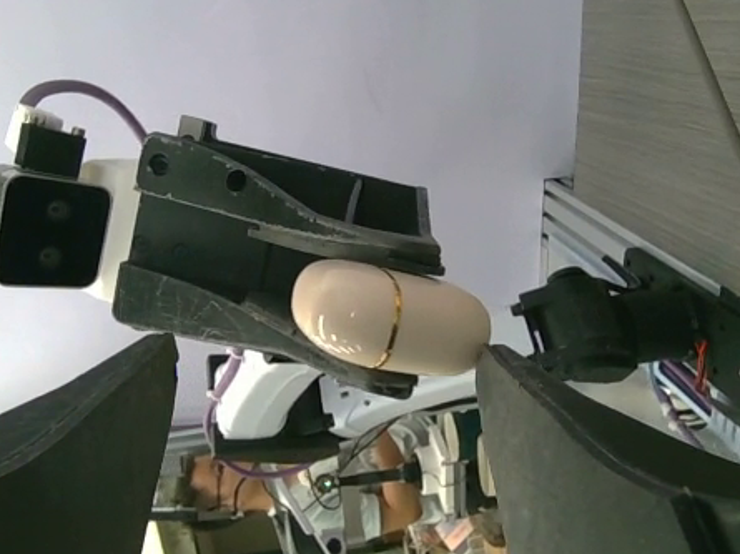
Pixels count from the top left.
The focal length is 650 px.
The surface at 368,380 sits 6.8 inches from the camera.
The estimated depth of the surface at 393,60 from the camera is 29.5 inches.
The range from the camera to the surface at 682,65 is 21.4 inches.
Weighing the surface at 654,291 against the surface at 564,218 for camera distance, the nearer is the surface at 654,291.
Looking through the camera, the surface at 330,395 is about 23.1 inches away.
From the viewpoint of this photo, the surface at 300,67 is 28.9 inches away.
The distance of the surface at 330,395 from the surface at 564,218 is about 15.1 inches.
